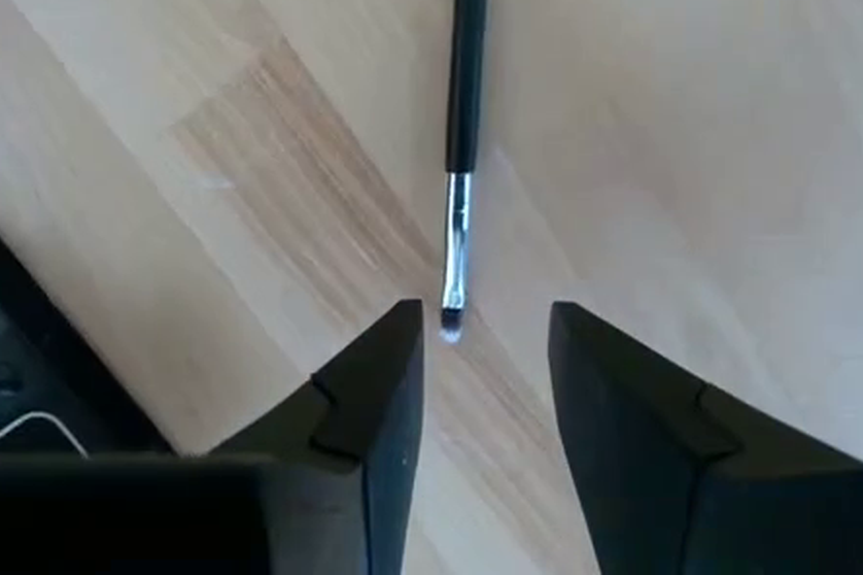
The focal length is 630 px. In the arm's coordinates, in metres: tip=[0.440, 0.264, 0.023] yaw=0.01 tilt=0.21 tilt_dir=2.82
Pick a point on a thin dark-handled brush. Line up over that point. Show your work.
Thin dark-handled brush: at (457, 202)
Spot straight below the gripper: (509, 267)
Error right in the image ≈ -0.011 m
Error up in the image ≈ 0.014 m
Image right, in the arm's axes = (cos(yaw), sin(yaw)) = (cos(0.01), sin(0.01)) = (1.000, 0.010)
Image up, in the arm's axes = (-sin(yaw), cos(yaw)) = (-0.010, 1.000)
Move = error right × image right + error up × image up = -0.011 × (1.000, 0.010) + 0.014 × (-0.010, 1.000) = (-0.011, 0.014) m
Target = tip + move = (0.440, 0.264) + (-0.011, 0.014) = (0.429, 0.278) m
Distance to move = √((-0.011)² + 0.014²) = 0.018 m
Already lined up (within 0.02 m)? 0.018 < 0.02, so yes
